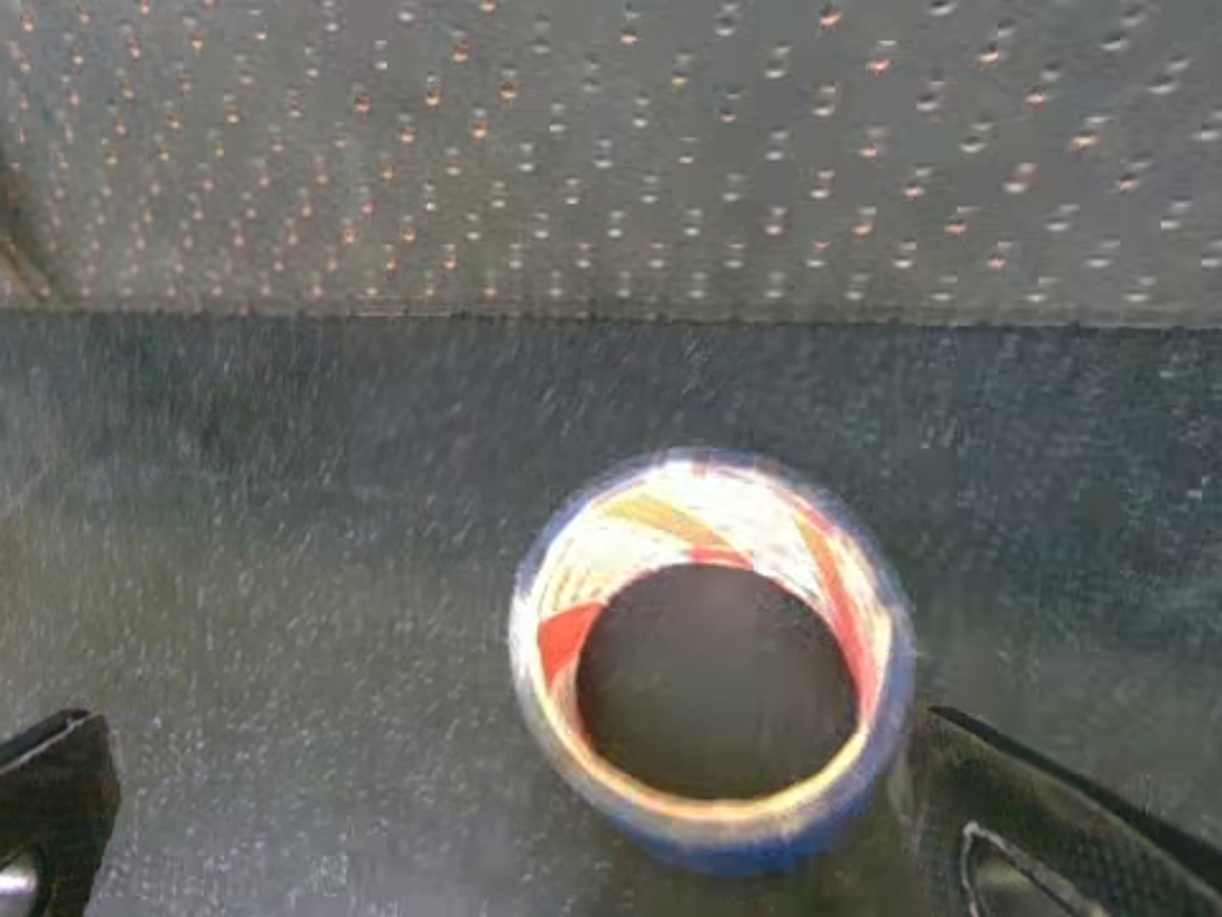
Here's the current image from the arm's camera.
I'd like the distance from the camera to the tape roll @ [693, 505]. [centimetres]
22.2 cm

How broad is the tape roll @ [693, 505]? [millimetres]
94 mm

